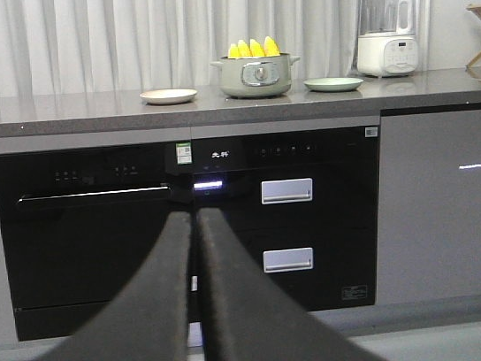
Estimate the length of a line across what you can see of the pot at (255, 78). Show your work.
Actual size ≈ 12.2 cm
Endpoints: (254, 57), (257, 96)
Size in the image = √((257 - 254)² + (96 - 57)²) = 39 px
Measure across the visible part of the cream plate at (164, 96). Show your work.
Actual size ≈ 17.6 cm
Endpoints: (140, 96), (194, 96)
Size in the image = 194 - 140 = 54 px
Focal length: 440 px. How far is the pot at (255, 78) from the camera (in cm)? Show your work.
Distance = focal length × actual size / size in the image = 440 × 12.2 / 39 = 137.6 cm
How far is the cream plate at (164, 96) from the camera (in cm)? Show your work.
Distance = focal length × actual size / size in the image = 440 × 17.6 / 54 = 143.4 cm
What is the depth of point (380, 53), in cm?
173.2
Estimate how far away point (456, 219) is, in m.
1.442
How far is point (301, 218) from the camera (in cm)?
140.0
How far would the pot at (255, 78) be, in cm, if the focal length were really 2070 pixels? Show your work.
Distance = focal length × actual size / size in the image = 2070 × 12.2 / 39 = 647.5 cm
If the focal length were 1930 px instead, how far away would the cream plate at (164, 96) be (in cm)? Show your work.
Distance = focal length × actual size / size in the image = 1930 × 17.6 / 54 = 629.0 cm
